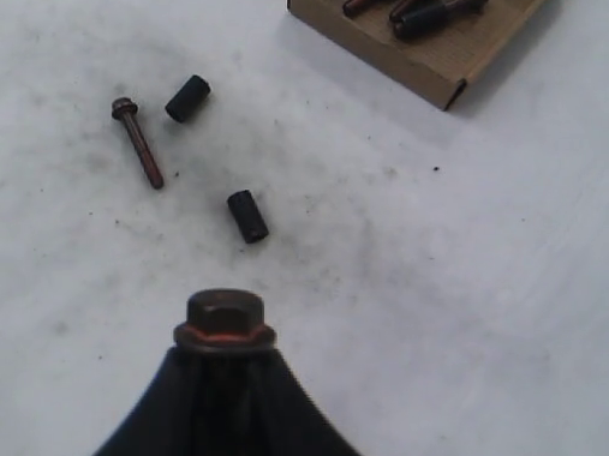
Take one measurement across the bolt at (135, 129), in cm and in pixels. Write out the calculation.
Real size ≈ 6.9 cm
Edge pixels: (117, 99), (163, 178)
Apparent size = √((163 - 117)² + (178 - 99)²) = 91 px
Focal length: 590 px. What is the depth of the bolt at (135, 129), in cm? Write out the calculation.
Depth = focal length · real size / apparent size = 590 · 6.9 / 91 = 44.7 cm
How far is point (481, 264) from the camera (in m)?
0.394
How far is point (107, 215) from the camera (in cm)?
42.3
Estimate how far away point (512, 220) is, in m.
0.402
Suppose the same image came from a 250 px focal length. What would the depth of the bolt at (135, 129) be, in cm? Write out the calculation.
Depth = focal length · real size / apparent size = 250 · 6.9 / 91 = 19.0 cm
